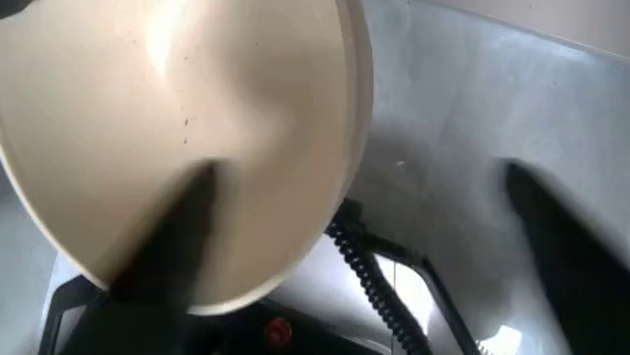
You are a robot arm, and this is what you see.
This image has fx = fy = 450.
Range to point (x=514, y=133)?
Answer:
0.612 m
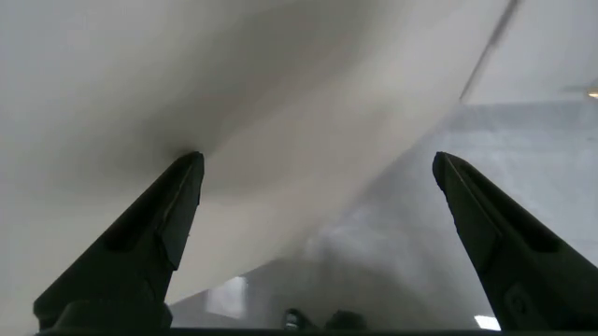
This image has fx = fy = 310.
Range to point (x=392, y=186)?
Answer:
0.659 m
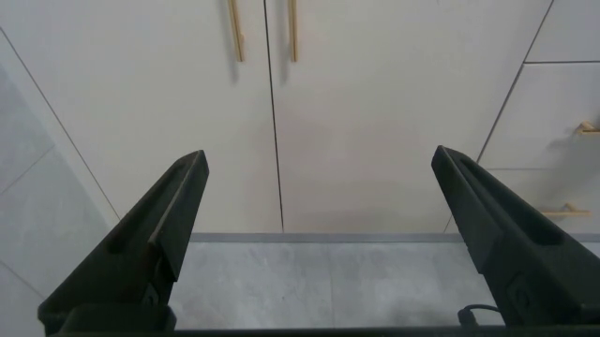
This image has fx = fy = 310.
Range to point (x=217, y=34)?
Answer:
0.421 m
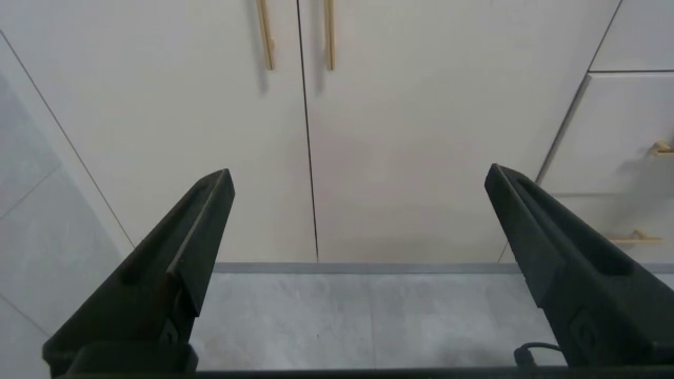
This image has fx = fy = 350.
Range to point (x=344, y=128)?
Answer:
0.507 m
